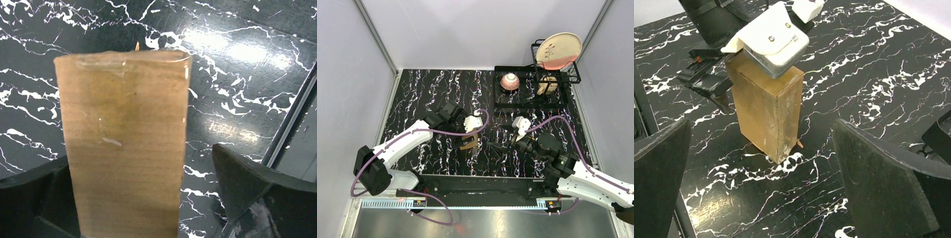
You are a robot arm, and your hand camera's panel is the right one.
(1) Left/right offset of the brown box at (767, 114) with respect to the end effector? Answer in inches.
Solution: Right by 0.3 inches.
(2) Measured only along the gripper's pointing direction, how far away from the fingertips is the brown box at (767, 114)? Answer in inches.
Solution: 3.9 inches.
